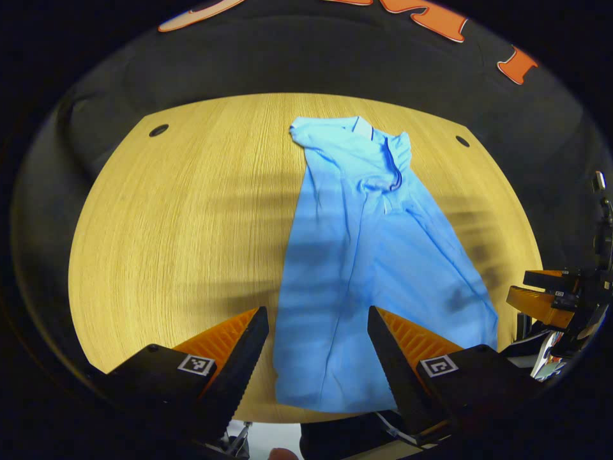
Query: Estimate how far from the lens point [147, 201] is. In centimeters, please.
Result: approximately 28.9 cm
Query: Taking point [329, 325] as the closer one, how much farther is the wooden table at [179, 224]? In centimeters, please.
Result: approximately 6.4 cm
Query: How far away from the viewer does the light blue polo shirt at [364, 255] sit? In centimeters, please.
Result: approximately 24.6 cm
Query: Q: distance between the wooden table at [179, 224] and the light blue polo shirt at [364, 255]? In centimeters, please.
Result: approximately 27.4 cm
